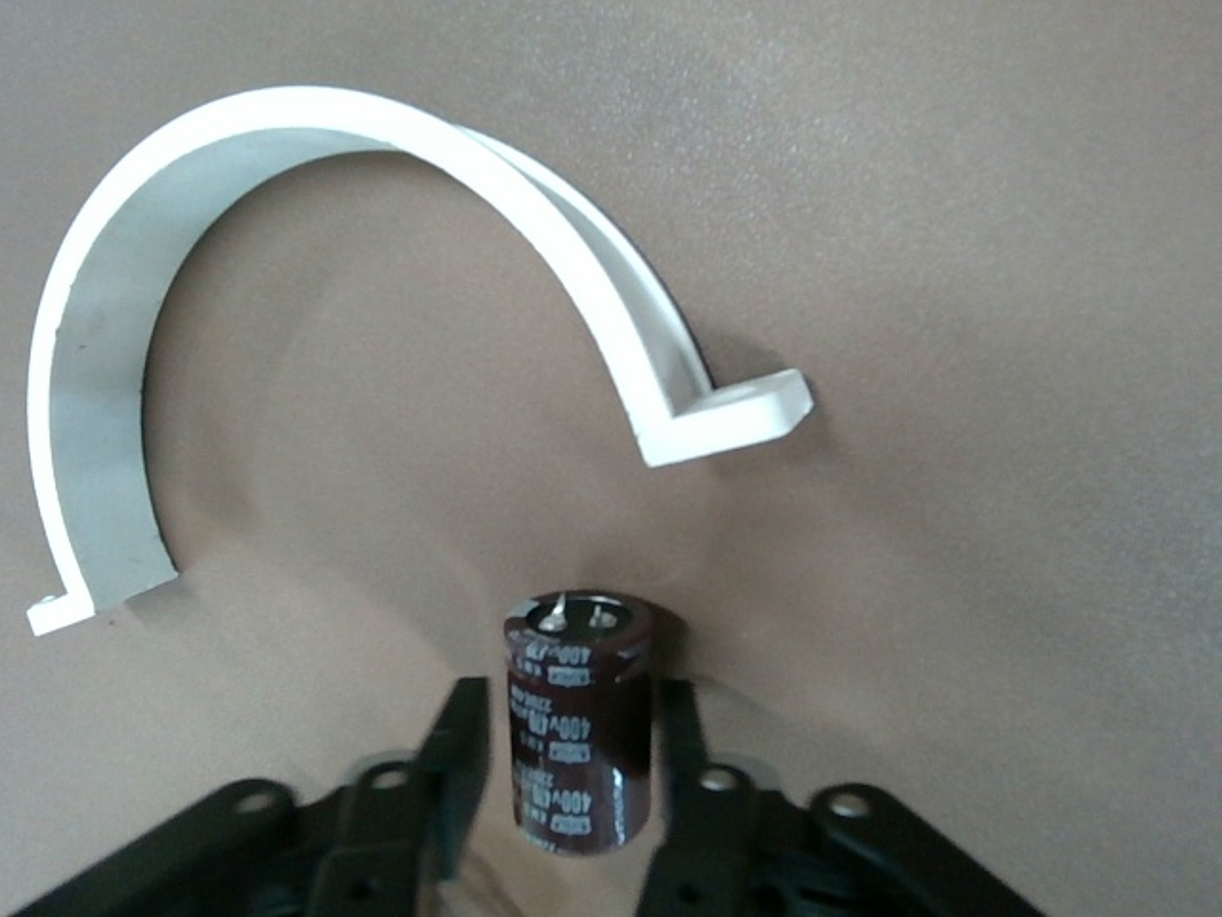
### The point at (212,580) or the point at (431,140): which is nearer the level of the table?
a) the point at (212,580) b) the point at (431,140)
a

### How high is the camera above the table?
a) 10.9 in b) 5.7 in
b

